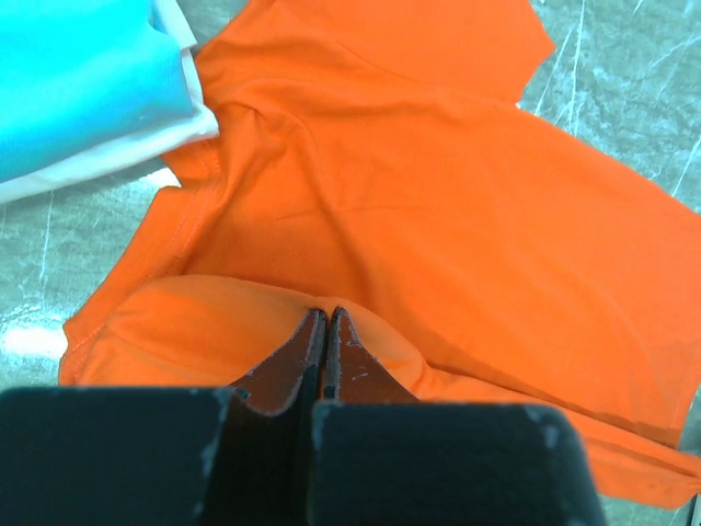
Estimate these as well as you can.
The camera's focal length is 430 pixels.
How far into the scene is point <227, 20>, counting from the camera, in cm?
27.8 centimetres
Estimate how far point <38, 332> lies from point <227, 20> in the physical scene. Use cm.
23.2 centimetres
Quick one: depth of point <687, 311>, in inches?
18.5 inches
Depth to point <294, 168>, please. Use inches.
11.8 inches
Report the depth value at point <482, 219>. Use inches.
14.2 inches
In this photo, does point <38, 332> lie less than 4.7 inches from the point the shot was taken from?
no
